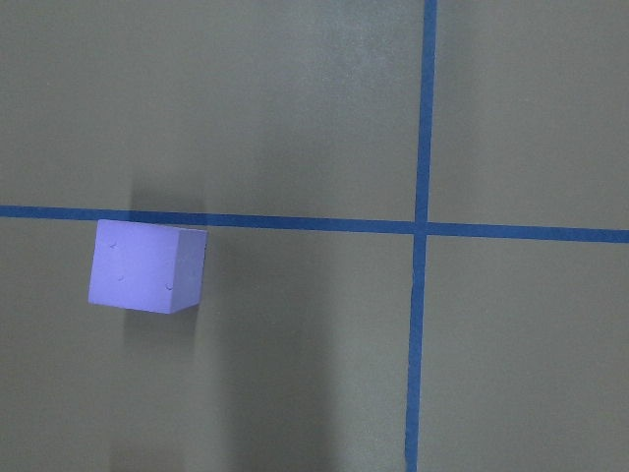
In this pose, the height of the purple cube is 60 millimetres.
